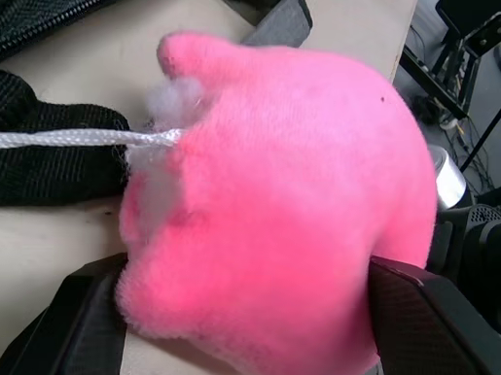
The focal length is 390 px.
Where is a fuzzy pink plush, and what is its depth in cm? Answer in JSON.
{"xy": [301, 174], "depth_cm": 7.9}
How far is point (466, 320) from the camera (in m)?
0.066
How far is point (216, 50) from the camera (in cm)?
8.6
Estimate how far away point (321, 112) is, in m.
0.082
